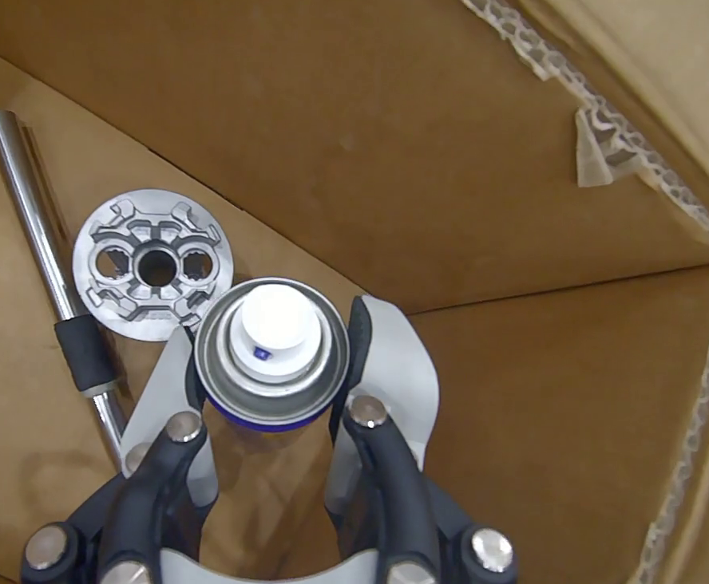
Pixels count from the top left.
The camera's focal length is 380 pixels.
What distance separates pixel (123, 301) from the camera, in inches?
approx. 5.3 inches
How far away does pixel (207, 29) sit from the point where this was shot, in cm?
approx. 10.4 centimeters
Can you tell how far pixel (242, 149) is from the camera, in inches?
approx. 6.0 inches
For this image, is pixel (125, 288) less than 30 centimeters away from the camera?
yes
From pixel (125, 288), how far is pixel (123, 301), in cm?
approx. 0.5 centimeters
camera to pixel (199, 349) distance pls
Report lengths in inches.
approx. 3.7 inches
